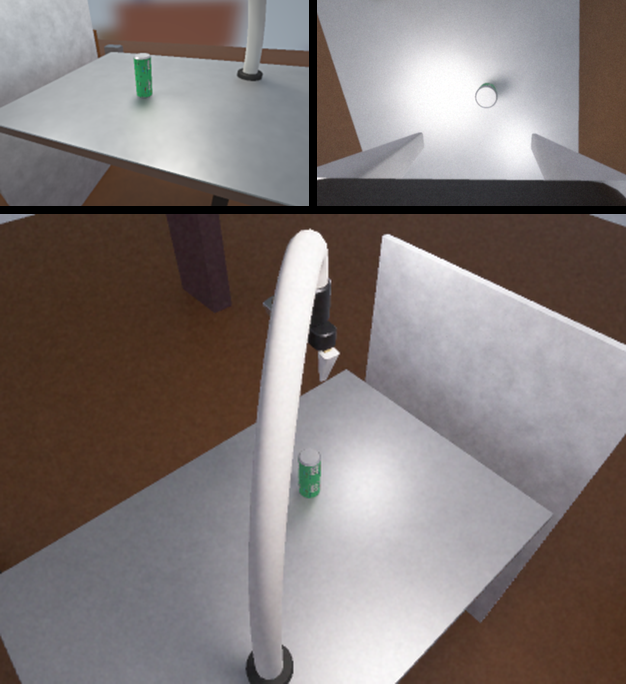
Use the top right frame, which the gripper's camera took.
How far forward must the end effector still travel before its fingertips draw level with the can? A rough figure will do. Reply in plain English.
Measured along the approach axis, the fingertips are short of the can by 26 cm.
